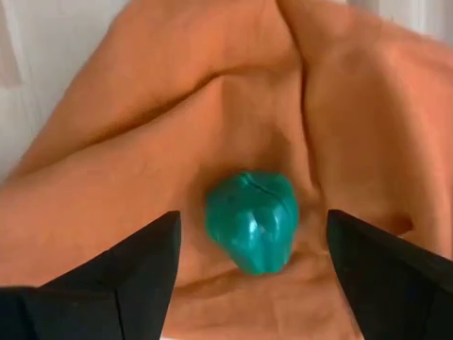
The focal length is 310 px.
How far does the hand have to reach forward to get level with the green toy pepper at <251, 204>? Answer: 35 mm
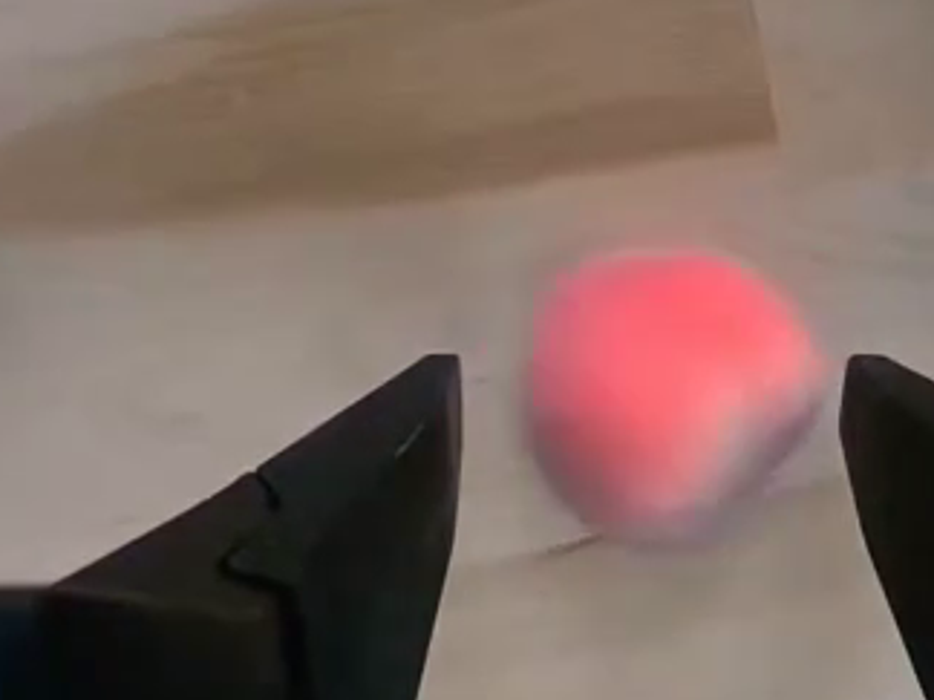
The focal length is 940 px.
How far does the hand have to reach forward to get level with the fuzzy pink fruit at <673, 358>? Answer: 11 mm
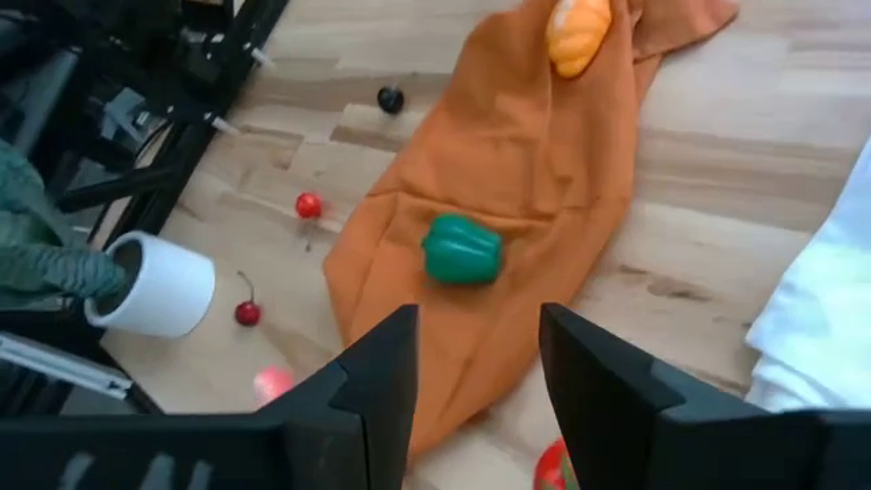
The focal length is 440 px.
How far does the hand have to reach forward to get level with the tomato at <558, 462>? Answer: 68 mm
